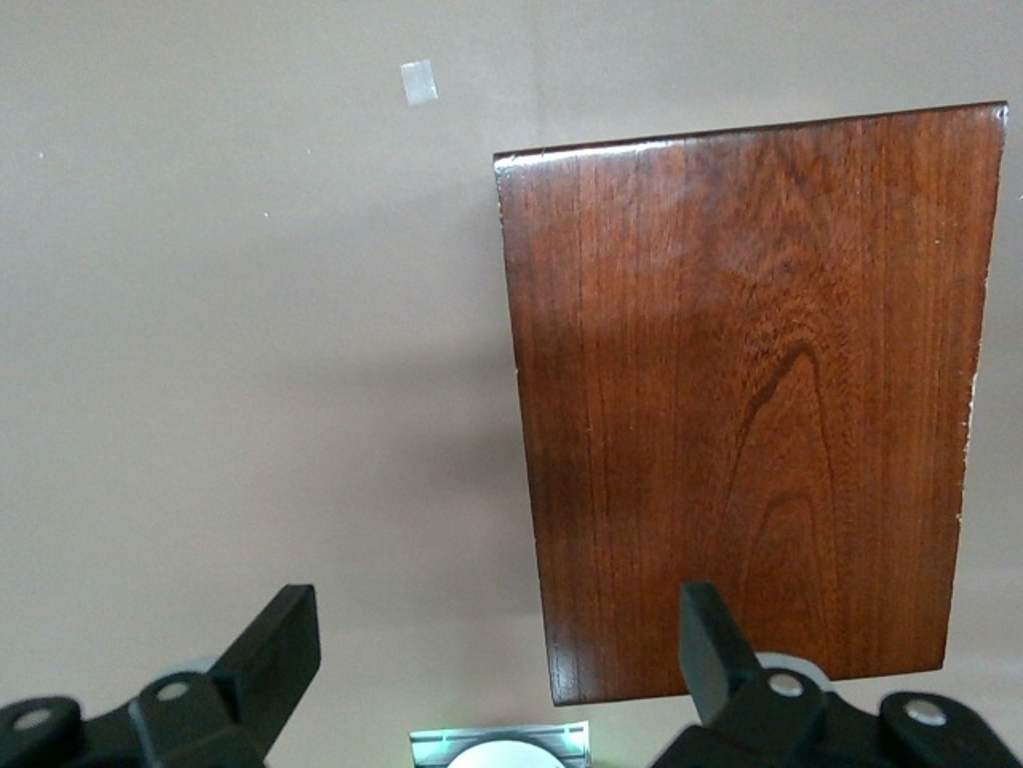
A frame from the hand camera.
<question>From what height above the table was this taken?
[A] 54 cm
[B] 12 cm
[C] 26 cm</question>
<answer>A</answer>
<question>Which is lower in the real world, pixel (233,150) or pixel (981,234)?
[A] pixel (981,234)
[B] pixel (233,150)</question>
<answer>B</answer>
